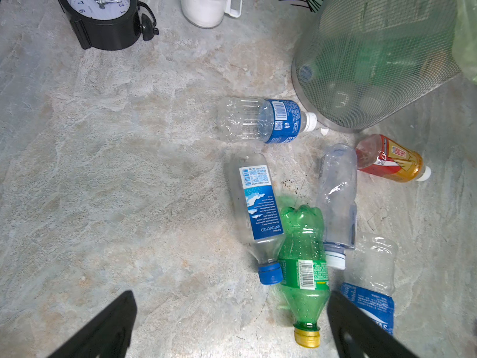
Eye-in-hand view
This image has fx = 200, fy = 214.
Of the two ends of the x-interval covering the blue-labelled bottle at [270, 121] and the black clock, which, left or right, is set by the blue-labelled bottle at [270, 121]? Return JSON. Answer: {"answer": "right"}
Suppose the black clock slid a tiny bit left within the picture. Would its on-screen distance from the blue-labelled bottle at [270, 121] grow? Return JSON. Answer: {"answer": "yes"}
If paint floods the photo upward from the bottom, does the blue-labelled bottle at [270, 121] stay clear of it longer than the green bottle at [302, 252]? Return JSON. Answer: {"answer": "yes"}
Sweeping a ruler's edge top-to-bottom across the picture, which object does it meet first, the black clock or the blue-labelled bottle at [270, 121]? Return JSON. Answer: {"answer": "the black clock"}
